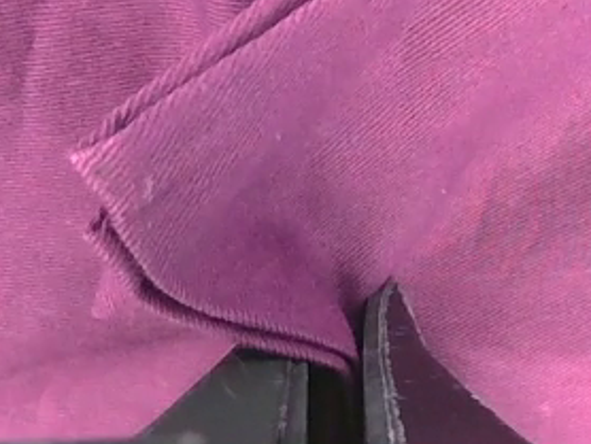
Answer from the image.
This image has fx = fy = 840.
**Question:** Which lies at a shorter distance from the camera: the spot at [205, 98] or the spot at [485, 302]? Tell me briefly.
**Answer:** The spot at [205, 98] is nearer.

**Question:** Along the optical axis, what's the offset from the spot at [122, 219] to the spot at [477, 260] (m)? Round it. Tell me briefly.
**Answer:** It's 0.04 m farther away.

**Question:** Compute the depth of the spot at [64, 428] in camera coordinates. In m, please. Round it. Tell me briefly.
**Answer:** Approximately 0.16 m.

**Question:** What's the camera depth reading for the spot at [217, 253] (m)? Round it. Tell me briefly.
**Answer:** The depth is 0.11 m.

**Question:** Tell me the distance from the viewpoint to the spot at [387, 60]. In m, please. Round it. Tell me briefly.
**Answer:** About 0.12 m.

**Question:** How distant is the spot at [122, 219] from the spot at [477, 260] (m)? Round it. Tell me briefly.
**Answer:** I get 0.07 m.

